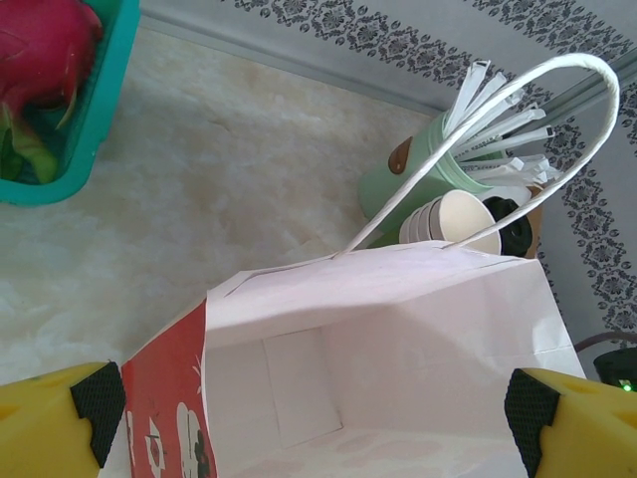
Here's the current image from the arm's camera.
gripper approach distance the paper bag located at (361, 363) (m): 0.230
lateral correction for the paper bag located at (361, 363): right
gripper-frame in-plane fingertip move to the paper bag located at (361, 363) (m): right 0.048 and down 0.210
